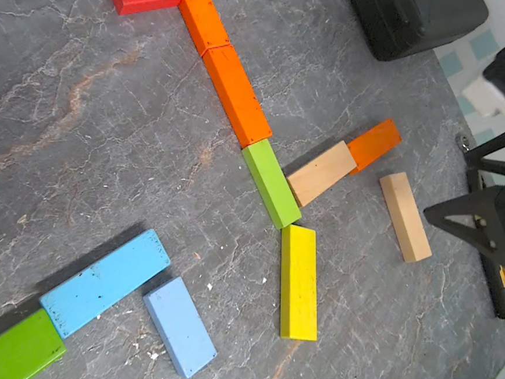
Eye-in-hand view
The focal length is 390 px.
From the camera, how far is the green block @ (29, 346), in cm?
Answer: 23.0cm
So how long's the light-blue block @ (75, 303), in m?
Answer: 0.084m
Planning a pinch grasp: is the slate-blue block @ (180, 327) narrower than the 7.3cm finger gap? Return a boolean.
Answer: true
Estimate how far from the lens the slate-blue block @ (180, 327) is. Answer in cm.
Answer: 27.4cm
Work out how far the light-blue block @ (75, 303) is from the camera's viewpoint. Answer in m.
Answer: 0.247m
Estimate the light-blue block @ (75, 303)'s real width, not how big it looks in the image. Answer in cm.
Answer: 2.8cm
